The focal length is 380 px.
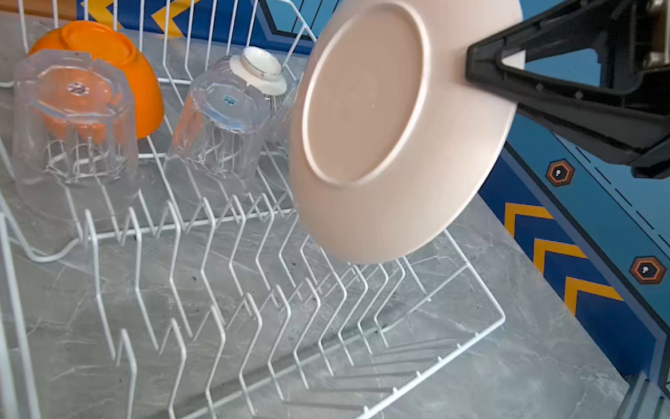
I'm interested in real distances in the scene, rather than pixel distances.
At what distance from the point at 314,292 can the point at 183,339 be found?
0.130 m

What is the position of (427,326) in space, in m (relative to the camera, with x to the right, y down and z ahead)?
(0.109, 0.130, 0.442)

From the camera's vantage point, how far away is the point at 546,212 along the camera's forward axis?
2.268 ft

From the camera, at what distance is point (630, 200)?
597mm

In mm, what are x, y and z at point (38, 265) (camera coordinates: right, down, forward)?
(-223, 40, 296)

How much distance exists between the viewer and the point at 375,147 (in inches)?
8.27

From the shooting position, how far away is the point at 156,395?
0.277 meters

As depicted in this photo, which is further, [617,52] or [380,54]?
[380,54]

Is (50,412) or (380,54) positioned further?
(50,412)

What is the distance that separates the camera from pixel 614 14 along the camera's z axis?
0.523 feet

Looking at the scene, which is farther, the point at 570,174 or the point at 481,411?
the point at 570,174

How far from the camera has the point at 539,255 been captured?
2.320ft

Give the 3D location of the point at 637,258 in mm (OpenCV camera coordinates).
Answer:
(485, 74, 597)

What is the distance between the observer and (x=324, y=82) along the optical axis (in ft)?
0.802

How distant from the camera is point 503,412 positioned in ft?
1.366

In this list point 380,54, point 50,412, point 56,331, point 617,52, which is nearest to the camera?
point 617,52

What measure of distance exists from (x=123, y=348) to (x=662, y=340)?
2.454 feet

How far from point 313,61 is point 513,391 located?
417 mm

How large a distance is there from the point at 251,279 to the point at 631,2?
32.7 cm

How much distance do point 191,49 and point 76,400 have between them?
44.7 centimetres

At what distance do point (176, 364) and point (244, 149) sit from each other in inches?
6.78

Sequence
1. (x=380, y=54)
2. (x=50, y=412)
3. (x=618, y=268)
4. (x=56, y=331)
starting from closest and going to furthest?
1. (x=380, y=54)
2. (x=50, y=412)
3. (x=56, y=331)
4. (x=618, y=268)

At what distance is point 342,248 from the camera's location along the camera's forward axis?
0.224 m
